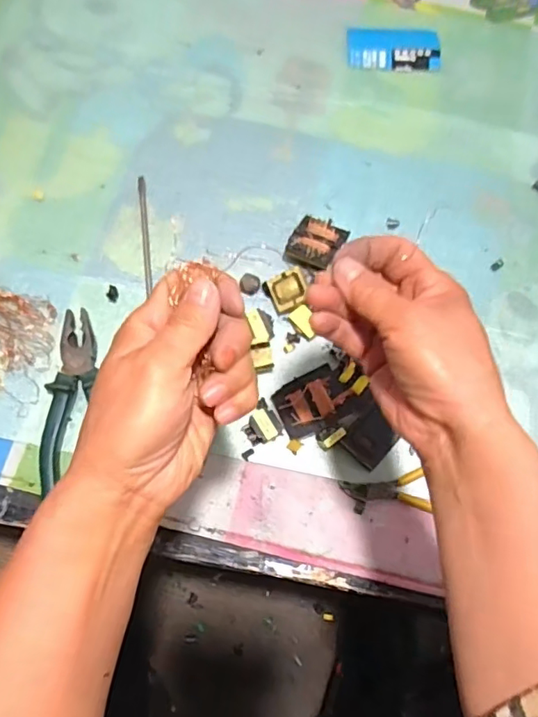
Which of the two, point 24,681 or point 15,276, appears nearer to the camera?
point 24,681

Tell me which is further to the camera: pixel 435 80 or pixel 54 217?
pixel 435 80

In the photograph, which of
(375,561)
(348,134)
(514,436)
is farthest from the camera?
(348,134)

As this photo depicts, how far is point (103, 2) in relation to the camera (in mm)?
651

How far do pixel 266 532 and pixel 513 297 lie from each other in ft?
1.078

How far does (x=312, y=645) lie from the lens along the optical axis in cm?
70.2

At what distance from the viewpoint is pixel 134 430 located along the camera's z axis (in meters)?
0.248

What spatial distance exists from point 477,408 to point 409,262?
0.098 m

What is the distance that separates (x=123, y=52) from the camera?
632 millimetres

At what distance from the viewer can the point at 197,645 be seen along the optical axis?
699 mm

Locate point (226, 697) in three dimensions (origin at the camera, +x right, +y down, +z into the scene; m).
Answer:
(-0.053, 0.420, 0.683)

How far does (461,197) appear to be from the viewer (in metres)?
0.589

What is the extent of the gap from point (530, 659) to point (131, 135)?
57.9 centimetres

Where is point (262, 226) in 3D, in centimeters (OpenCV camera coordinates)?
(-0.7, -13.7, 57.2)

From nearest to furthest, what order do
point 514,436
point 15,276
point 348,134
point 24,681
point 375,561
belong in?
1. point 24,681
2. point 514,436
3. point 375,561
4. point 15,276
5. point 348,134

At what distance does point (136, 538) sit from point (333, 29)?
632mm

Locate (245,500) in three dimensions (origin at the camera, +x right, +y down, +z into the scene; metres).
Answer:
(-0.020, 0.125, 0.486)

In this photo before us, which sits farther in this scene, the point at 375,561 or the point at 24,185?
the point at 24,185

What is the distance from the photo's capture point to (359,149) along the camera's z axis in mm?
606

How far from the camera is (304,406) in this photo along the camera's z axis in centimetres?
49.3

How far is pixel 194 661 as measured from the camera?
69.4 cm

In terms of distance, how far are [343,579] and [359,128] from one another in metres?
0.469

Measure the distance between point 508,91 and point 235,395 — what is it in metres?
0.555
